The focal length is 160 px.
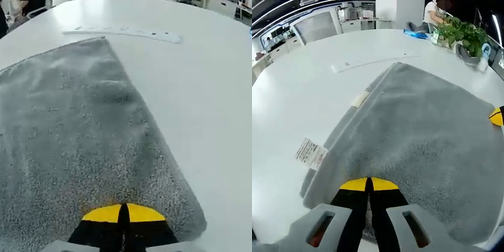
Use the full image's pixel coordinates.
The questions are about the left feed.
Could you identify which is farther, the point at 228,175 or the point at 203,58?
the point at 203,58

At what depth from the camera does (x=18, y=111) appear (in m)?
0.177

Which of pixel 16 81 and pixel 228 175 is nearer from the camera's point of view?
pixel 228 175

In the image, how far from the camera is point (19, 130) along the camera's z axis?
158 millimetres

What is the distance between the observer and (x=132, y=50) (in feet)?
0.841

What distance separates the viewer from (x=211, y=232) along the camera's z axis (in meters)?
0.099

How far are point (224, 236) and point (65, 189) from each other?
0.152 metres

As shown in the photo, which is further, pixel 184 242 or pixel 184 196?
pixel 184 196

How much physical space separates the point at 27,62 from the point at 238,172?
1.259 feet

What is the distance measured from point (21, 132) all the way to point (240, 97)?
30.3cm

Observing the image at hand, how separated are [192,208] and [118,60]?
221 mm

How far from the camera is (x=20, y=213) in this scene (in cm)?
10.6

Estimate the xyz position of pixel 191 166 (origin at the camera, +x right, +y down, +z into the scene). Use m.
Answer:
(0.062, 0.037, 0.136)

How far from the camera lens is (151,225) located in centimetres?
7.5

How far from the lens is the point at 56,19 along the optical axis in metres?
0.451

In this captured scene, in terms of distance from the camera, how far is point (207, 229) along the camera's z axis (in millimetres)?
101

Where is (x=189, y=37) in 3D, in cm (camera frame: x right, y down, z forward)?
(14.8, -20.6, 30.1)
